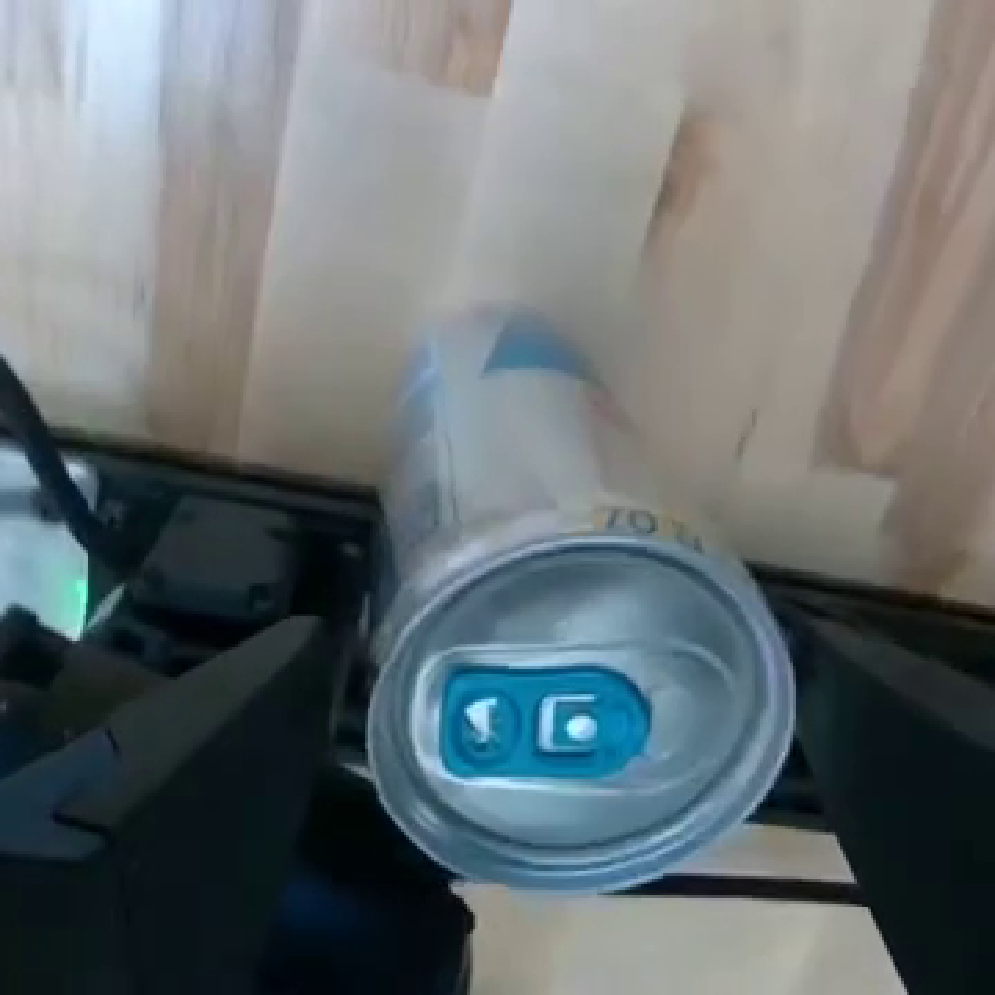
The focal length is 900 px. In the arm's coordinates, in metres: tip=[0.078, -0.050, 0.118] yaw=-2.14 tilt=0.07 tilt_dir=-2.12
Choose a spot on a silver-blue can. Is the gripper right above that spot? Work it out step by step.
Silver-blue can: pixel (567, 650)
Spot straight below the gripper: (552, 650)
Offset right in the picture ≈ 0.002 m
Offset up in the picture ≈ -0.001 m
Picture right, in the arm's axes = (cos(yaw), sin(yaw)) = (cos(-2.14), sin(-2.14)) = (-0.539, -0.842)
Picture up, in the arm's axes = (-sin(yaw), cos(yaw)) = (0.842, -0.539)
Move = offset right × picture right + offset up × picture up = 0.002 × (-0.539, -0.842) + (-0.001) × (0.842, -0.539) = (-0.002, -0.001) m
Goal = tip + move = (0.078, -0.050) + (-0.002, -0.001) = (0.076, -0.051) m
Distance to move = √((-0.002)² + (-0.001)²) = 0.002 m
Lined up (within 0.02 m)? 0.002 < 0.02, so yes
